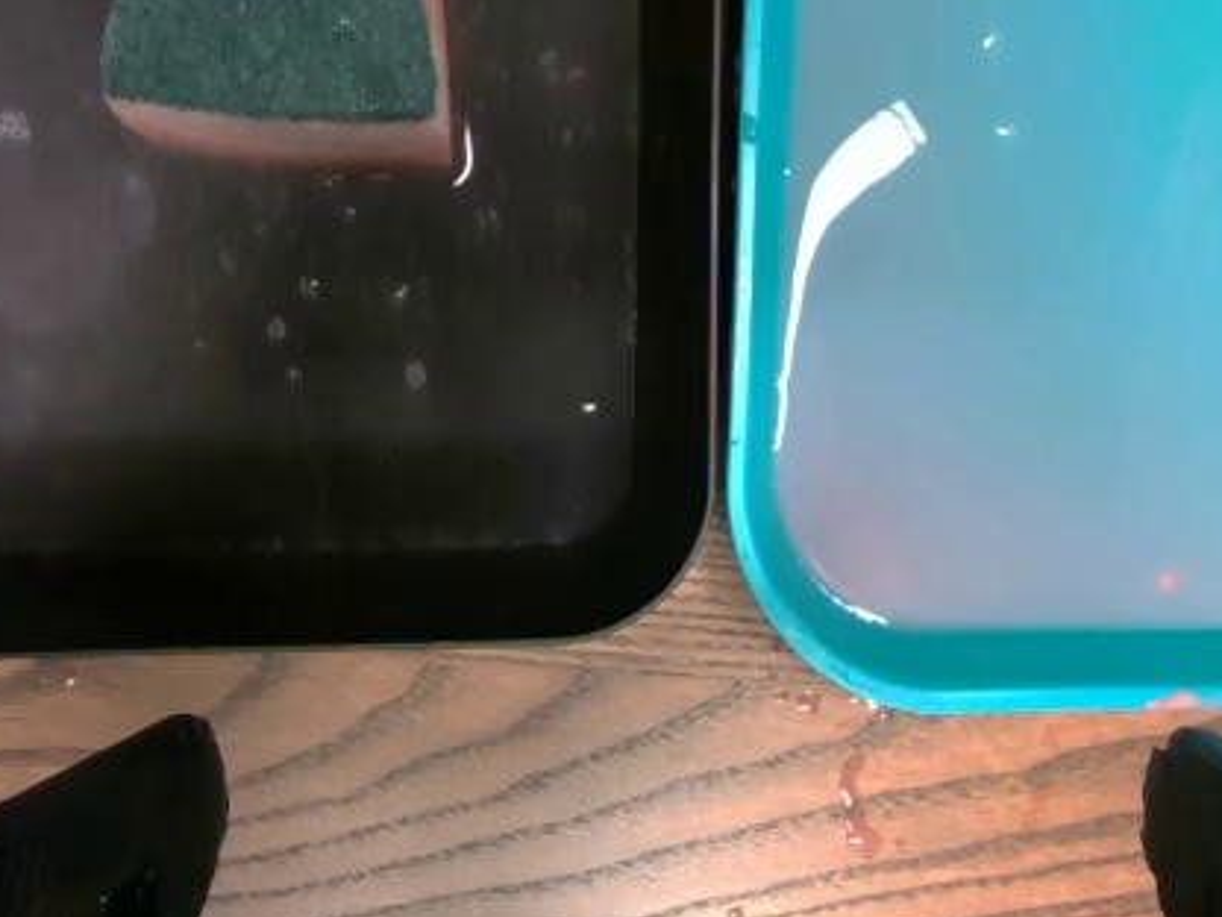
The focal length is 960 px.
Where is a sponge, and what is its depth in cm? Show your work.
Pixel: (277, 66)
Edge pixels: (107, 33), (442, 33)
Span in pixels = 442 - 107 = 335 px
True span ≈ 5.0 cm
Depth = focal length · true span / span in pixels = 960 · 5.0 / 335 = 14.3 cm
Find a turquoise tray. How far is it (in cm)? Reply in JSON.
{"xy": [1032, 668], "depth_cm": 19.8}
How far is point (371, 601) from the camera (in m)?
0.17
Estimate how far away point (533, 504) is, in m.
0.19
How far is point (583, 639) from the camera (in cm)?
17.1
